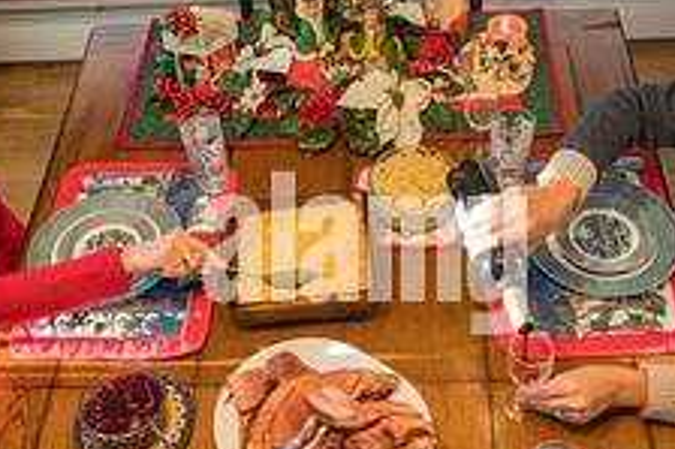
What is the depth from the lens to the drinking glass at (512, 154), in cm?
151.4
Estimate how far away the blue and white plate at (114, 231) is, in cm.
149.3
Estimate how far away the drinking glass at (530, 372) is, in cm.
124.9
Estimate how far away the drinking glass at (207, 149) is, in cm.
150.3
